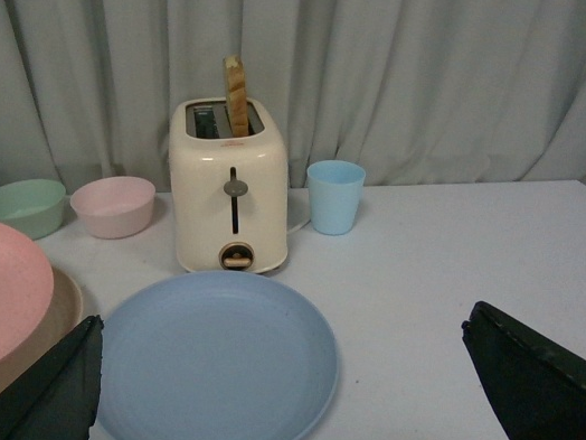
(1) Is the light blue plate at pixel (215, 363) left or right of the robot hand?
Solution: left
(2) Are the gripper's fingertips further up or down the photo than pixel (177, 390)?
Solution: Up.
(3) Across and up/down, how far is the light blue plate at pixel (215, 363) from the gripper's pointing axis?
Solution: Left 0.022 metres and down 0.261 metres.
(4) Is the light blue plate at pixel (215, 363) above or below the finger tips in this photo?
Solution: Below.
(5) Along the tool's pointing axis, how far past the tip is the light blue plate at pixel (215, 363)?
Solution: 0.221 metres.
